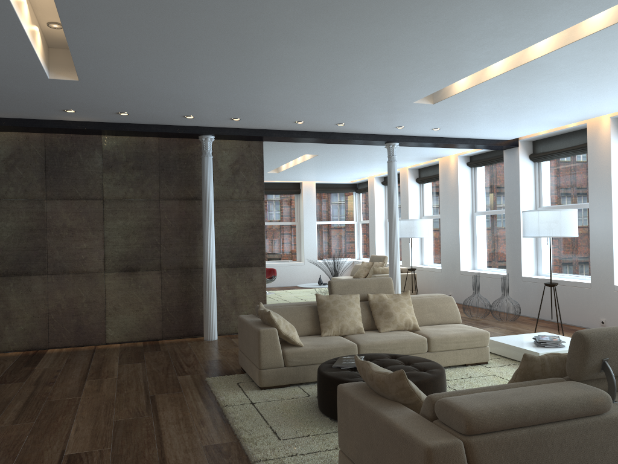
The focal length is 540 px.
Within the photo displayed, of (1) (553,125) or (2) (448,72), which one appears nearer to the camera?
(2) (448,72)

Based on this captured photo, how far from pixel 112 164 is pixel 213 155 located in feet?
4.66

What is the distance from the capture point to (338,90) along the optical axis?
18.9 ft

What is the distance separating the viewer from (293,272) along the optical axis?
15.4 m

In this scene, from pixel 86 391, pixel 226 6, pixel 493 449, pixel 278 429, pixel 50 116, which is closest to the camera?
pixel 493 449

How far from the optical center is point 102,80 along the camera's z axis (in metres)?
5.20

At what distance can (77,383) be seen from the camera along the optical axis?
542 cm

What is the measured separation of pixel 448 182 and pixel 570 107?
4.47 metres

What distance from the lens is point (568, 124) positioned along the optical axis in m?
7.83

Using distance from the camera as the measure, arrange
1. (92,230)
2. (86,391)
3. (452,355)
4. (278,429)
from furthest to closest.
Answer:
(92,230) → (452,355) → (86,391) → (278,429)

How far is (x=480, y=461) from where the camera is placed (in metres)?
2.25

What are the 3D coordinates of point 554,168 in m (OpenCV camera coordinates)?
(4.08, -1.06, 8.90)

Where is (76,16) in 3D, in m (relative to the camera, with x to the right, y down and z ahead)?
(-1.60, -1.49, 3.69)

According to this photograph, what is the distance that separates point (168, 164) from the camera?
7.70 metres

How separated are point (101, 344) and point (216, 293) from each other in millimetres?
1712

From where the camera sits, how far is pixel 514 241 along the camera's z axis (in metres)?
9.30

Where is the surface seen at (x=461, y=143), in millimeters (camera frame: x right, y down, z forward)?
(2513, -1452, 8791)

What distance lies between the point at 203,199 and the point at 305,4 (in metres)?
4.42

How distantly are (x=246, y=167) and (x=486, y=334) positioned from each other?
4.21 meters

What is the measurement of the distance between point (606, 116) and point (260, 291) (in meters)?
5.54

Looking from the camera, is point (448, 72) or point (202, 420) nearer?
point (202, 420)

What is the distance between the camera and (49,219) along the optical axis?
7.20 metres

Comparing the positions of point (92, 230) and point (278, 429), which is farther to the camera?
point (92, 230)
